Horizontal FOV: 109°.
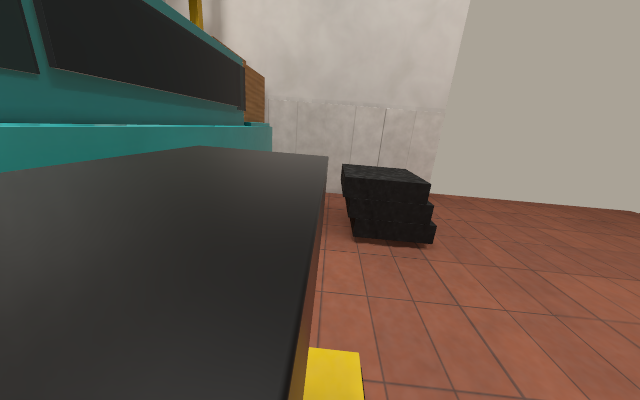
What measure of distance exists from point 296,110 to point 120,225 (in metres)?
2.638

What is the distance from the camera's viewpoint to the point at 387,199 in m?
1.506

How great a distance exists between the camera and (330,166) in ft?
8.854

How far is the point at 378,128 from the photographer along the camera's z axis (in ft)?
8.336

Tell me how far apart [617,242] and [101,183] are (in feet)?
10.918

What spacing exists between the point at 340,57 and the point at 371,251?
2.004 meters

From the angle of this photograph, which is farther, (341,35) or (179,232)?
(341,35)

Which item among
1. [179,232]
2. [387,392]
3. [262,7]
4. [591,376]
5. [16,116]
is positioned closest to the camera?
[179,232]

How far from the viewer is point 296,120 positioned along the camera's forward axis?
2565mm

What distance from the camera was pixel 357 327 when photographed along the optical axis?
3.066 feet

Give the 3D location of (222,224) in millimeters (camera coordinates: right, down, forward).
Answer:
(-45, 11, 106)

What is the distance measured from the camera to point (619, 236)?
2.147m

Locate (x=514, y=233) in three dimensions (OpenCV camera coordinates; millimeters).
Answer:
(1708, 294, 2018)

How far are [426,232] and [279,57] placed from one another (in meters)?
2.226

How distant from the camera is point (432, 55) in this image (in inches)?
91.33

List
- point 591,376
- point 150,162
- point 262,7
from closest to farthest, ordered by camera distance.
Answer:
point 150,162 < point 591,376 < point 262,7

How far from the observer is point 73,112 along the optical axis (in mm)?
621

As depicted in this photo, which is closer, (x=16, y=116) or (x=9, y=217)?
(x=9, y=217)

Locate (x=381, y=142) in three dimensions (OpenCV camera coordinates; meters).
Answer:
(0.692, -0.647, 2.584)

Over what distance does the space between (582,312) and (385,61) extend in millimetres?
2406

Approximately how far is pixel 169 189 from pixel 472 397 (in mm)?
1018

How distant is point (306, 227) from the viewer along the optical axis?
110 mm
